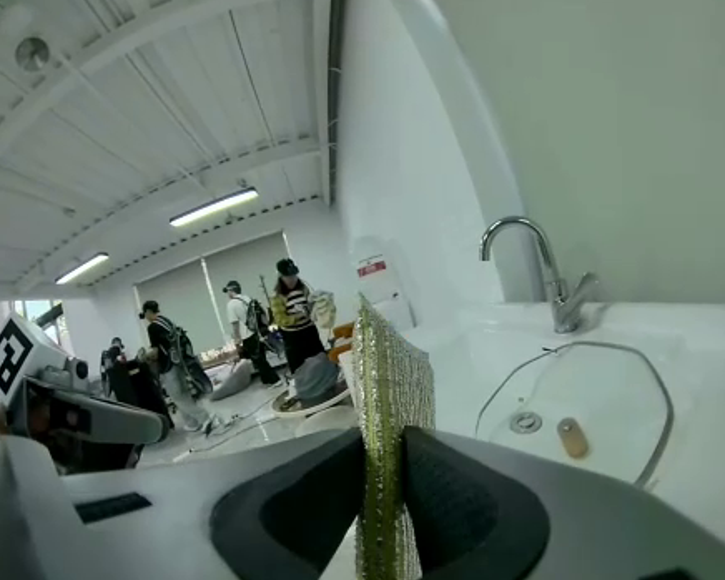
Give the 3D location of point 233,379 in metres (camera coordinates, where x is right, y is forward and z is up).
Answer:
(-2.001, 3.544, -1.352)

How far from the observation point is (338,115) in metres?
2.310

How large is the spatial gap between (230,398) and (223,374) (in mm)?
505

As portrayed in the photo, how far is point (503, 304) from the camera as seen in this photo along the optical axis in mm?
685

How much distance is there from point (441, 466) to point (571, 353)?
1.543 ft

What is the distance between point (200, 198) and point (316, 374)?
3090mm

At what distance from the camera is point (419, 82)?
77.0 centimetres

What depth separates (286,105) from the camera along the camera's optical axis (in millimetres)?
2231

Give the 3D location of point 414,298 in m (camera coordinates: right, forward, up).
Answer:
(0.334, 1.581, -0.052)

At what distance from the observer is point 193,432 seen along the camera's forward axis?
2424 millimetres

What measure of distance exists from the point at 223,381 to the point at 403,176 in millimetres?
3746

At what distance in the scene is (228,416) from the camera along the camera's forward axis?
8.810 ft

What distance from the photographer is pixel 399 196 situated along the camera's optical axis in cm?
134.7

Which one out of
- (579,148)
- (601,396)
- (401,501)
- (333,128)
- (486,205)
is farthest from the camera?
(333,128)

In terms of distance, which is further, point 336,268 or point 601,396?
point 336,268

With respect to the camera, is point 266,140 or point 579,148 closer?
point 579,148

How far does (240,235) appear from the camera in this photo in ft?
12.858

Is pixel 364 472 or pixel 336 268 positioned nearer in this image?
pixel 364 472

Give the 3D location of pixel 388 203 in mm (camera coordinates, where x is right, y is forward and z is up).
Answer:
(160, 1574, 558)

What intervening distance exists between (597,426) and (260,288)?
4.229 meters

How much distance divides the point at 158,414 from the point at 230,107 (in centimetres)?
361.6

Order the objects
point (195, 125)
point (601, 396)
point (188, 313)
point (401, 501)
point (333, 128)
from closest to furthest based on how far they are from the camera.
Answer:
point (401, 501) < point (601, 396) < point (195, 125) < point (333, 128) < point (188, 313)

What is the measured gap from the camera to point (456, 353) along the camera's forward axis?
27.02 inches
